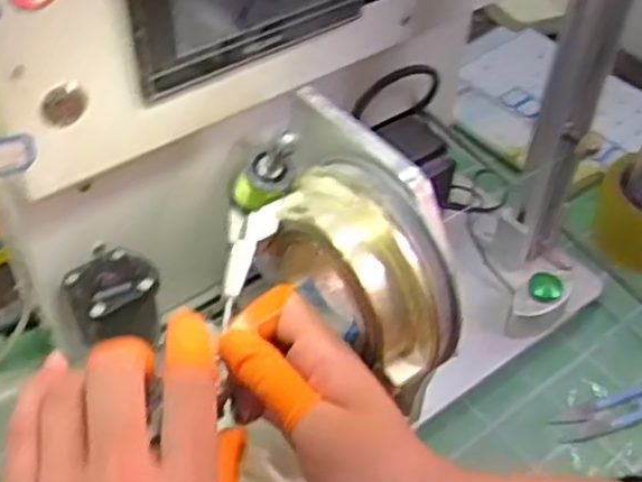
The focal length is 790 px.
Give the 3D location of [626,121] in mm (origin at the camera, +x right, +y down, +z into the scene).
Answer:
(280, -109, 726)

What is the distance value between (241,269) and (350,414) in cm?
9.0

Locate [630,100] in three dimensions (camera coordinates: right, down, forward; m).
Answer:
(0.287, -0.131, 0.737)

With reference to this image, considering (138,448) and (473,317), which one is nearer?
(138,448)

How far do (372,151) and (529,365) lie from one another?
0.24 meters

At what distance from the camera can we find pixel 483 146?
71.8 cm

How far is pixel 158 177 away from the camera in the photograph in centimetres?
48.2

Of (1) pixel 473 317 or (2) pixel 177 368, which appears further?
(1) pixel 473 317

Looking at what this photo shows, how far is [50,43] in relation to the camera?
1.121ft

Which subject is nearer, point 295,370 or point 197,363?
point 197,363

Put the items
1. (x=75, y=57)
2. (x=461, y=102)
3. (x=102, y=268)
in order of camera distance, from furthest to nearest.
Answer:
(x=461, y=102)
(x=102, y=268)
(x=75, y=57)

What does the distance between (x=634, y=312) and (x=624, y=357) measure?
0.04m

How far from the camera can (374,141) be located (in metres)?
0.39

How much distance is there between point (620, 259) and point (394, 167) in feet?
1.17

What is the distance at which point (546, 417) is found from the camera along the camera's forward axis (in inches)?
20.85

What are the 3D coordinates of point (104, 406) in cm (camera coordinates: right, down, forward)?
(-8.5, 6.5, 31.3)

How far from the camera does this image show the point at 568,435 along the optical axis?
520 mm

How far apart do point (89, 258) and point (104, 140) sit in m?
0.11

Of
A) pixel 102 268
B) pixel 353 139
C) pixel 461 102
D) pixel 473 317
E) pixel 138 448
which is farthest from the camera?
pixel 461 102

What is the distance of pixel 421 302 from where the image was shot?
1.220 ft

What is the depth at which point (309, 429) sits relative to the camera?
357 mm

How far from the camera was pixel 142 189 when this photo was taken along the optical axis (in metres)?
0.48

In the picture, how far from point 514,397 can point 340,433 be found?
0.22 m
